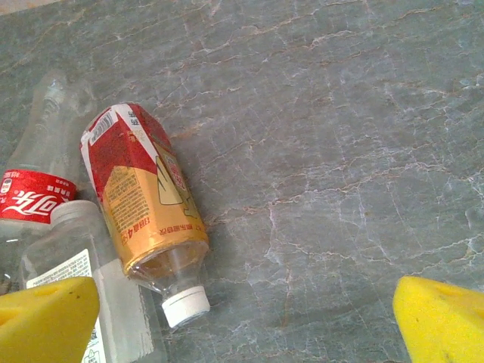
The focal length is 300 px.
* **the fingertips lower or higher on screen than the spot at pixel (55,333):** higher
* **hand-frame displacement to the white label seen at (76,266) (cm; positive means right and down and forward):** (-13, 9, 10)
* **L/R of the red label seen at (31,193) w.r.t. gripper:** left
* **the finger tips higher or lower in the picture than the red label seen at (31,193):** lower
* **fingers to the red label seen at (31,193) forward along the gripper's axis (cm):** 16
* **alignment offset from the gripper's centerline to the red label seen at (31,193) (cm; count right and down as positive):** (-19, 5)
